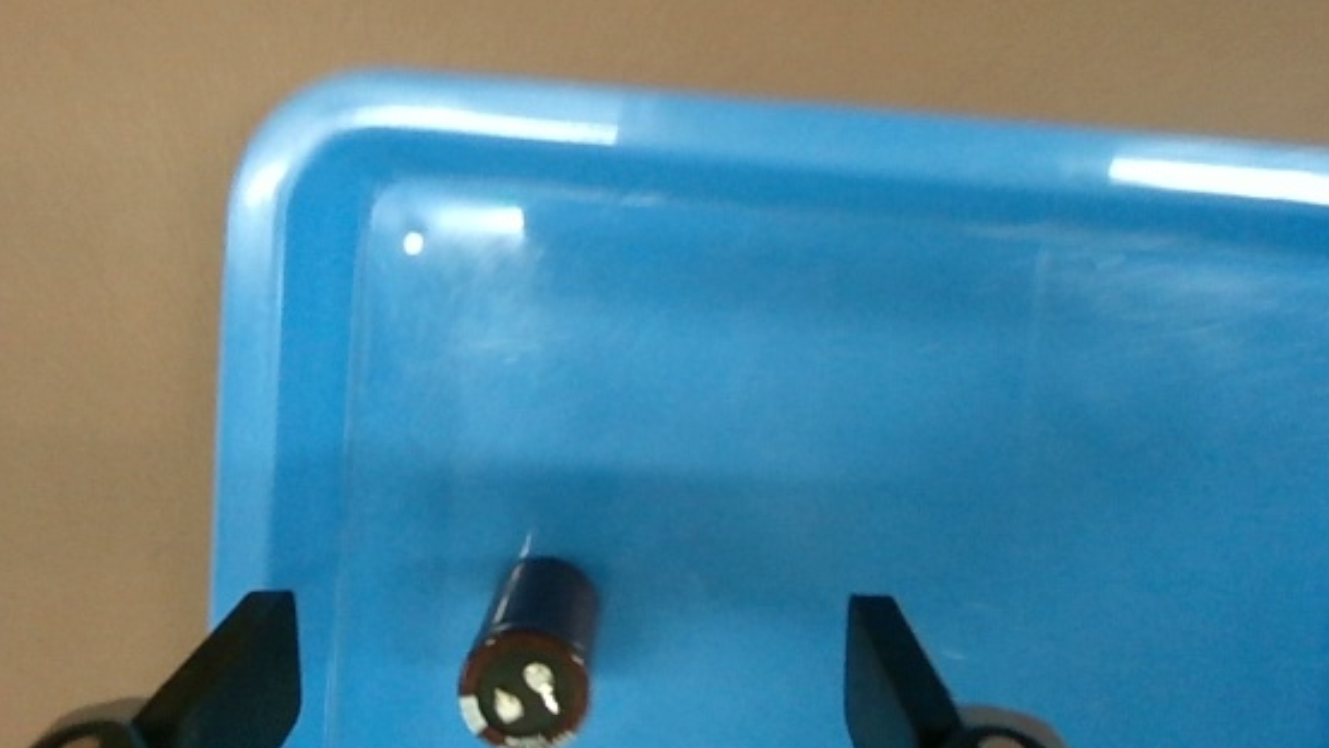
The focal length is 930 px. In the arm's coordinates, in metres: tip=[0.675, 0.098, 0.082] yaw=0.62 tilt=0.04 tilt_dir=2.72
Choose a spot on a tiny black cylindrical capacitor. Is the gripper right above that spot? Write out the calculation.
Tiny black cylindrical capacitor: at (522, 691)
Spot straight below the gripper: (599, 512)
Error right in the image ≈ -0.014 m
Error up in the image ≈ -0.025 m
Image right, in the arm's axes = (cos(yaw), sin(yaw)) = (cos(0.62), sin(0.62)) = (0.814, 0.581)
Image up, in the arm's axes = (-sin(yaw), cos(yaw)) = (-0.581, 0.814)
Move = error right × image right + error up × image up = -0.014 × (0.814, 0.581) + (-0.025) × (-0.581, 0.814) = (0.003, -0.028) m
New position = tip + move = (0.675, 0.098) + (0.003, -0.028) = (0.678, 0.070) m
Length of the move = √(0.003² + (-0.028)²) = 0.028 m
Lined up (within 0.02 m)? 0.028 ≥ 0.02, so no
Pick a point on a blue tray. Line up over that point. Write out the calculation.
Blue tray: at (763, 361)
Spot straight below the gripper: (599, 512)
Error right in the image ≈ 0.043 m
Error up in the image ≈ 0.040 m
Image right, in the arm's axes = (cos(yaw), sin(yaw)) = (cos(0.62), sin(0.62)) = (0.814, 0.581)
Image up, in the arm's axes = (-sin(yaw), cos(yaw)) = (-0.581, 0.814)
Move = error right × image right + error up × image up = 0.043 × (0.814, 0.581) + 0.040 × (-0.581, 0.814) = (0.012, 0.058) m
New position = tip + move = (0.675, 0.098) + (0.012, 0.058) = (0.687, 0.156) m
Length of the move = √(0.012² + 0.058²) = 0.059 m
Lined up before the move (within 0.02 m)? 0.059 ≥ 0.02, so no
